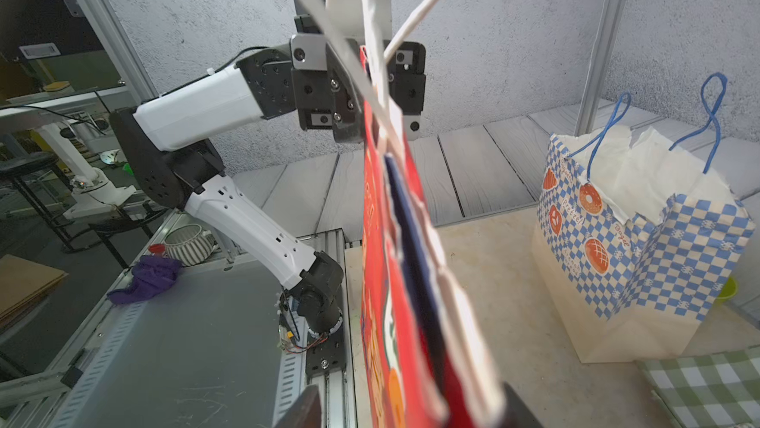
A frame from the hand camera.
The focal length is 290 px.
> How far ahead, along the approach direction, is the bag @ (645, 228) from the gripper fingers? Give it in m. Leave out the unit.
0.233
> Is it a move to the right to line the TCP up with the bag @ (645, 228)? (yes/no)
Yes
